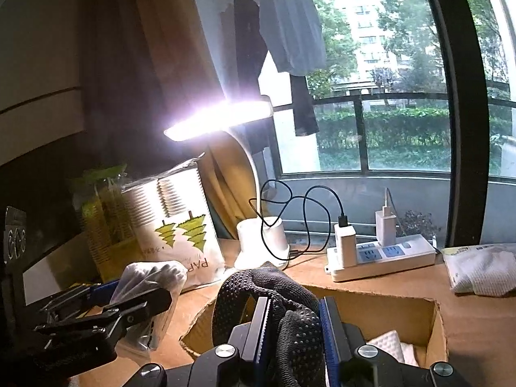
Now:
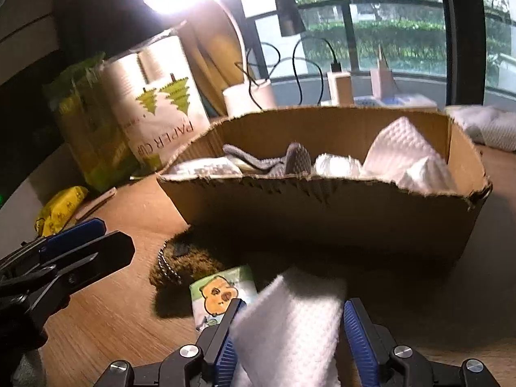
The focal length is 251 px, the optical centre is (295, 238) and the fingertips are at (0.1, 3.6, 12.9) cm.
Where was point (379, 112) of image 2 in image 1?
[373, 299]
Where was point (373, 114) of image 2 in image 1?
[368, 300]
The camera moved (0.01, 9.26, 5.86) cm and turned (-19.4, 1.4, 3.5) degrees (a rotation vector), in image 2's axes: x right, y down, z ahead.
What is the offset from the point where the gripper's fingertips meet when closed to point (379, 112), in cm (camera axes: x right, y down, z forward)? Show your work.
Match in image 1: (373, 299)
Lens distortion: too large to triangulate
Depth: about 21.2 cm
Right of the camera: about 8.2 cm
Down from the camera: about -12.3 cm
From the fingertips = (right, down, depth) - fingertips = (8.2, -12.3, 21.2) - (0.1, 3.6, 12.9) = (8.1, -15.9, 8.3) cm
Would closing now pinch that exact spot? no
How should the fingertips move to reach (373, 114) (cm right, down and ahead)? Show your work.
Match in image 1: (368, 300)
Lens distortion: too large to triangulate
Depth: about 21.5 cm
Right of the camera: about 7.7 cm
Down from the camera: about -12.1 cm
From the fingertips = (right, down, depth) - fingertips = (7.7, -12.1, 21.5) - (0.1, 3.6, 12.9) = (7.6, -15.7, 8.6) cm
Would closing now pinch that exact spot? no
